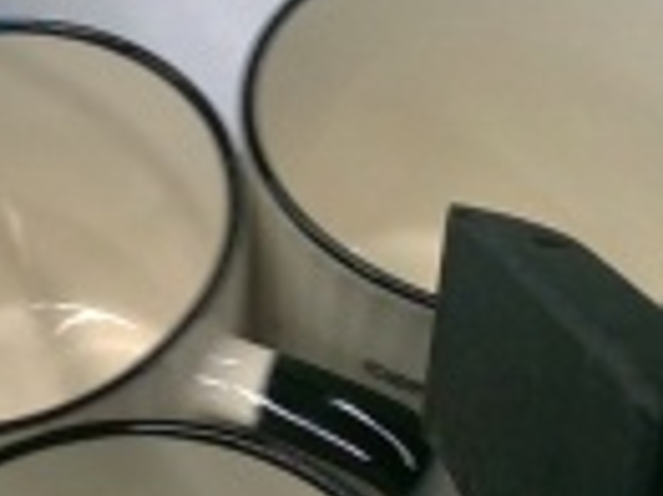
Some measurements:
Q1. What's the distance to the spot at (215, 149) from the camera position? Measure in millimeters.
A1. 179 mm

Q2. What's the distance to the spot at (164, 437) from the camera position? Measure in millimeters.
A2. 147 mm

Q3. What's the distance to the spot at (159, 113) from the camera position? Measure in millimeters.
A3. 193 mm

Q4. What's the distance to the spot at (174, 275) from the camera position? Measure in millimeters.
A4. 232 mm

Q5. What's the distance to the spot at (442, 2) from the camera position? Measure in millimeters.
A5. 217 mm

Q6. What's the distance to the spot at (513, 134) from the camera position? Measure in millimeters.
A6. 239 mm

